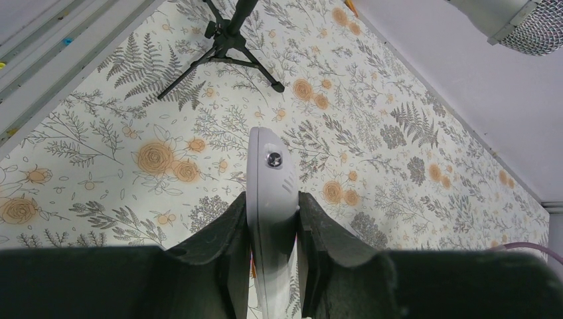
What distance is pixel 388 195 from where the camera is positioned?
0.543 m

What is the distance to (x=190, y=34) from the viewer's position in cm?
41.5

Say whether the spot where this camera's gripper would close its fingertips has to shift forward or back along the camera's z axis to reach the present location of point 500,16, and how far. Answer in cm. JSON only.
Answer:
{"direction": "forward", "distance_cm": 2.2}

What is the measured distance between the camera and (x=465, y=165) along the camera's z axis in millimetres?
686

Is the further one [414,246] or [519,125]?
[519,125]

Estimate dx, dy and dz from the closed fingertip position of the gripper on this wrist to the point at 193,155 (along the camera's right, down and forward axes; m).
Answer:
(-0.118, -0.028, 0.235)

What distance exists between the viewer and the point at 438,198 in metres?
0.613

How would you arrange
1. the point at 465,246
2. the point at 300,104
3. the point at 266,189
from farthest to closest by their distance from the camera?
the point at 465,246, the point at 300,104, the point at 266,189

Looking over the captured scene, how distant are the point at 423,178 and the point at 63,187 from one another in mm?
614

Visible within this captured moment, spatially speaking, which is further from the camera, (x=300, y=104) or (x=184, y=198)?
(x=300, y=104)

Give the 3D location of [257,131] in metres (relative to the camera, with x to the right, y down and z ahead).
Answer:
(-0.011, -0.013, 0.120)

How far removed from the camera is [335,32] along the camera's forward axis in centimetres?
55.8

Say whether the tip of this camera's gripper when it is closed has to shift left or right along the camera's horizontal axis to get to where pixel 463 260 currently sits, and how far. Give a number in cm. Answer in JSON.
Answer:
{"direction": "right", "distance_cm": 2.4}

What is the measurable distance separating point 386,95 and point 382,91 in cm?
1.3

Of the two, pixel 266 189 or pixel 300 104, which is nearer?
pixel 266 189

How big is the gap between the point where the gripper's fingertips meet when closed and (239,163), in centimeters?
27.1

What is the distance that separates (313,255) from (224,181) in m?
0.326

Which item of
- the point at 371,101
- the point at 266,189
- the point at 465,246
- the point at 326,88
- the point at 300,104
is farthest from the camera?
the point at 465,246

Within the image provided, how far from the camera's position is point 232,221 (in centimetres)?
10.2

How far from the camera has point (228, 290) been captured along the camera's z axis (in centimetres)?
7.5

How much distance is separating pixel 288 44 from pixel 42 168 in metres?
0.393

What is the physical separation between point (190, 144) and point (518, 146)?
0.822m

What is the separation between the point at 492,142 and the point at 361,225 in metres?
0.532

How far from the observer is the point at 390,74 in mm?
616

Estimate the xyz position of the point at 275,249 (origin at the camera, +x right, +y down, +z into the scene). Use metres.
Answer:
(-0.003, 0.037, 0.121)

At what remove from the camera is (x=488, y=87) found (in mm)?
639

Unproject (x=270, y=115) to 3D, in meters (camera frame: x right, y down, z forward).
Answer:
(-0.020, -0.075, 0.453)
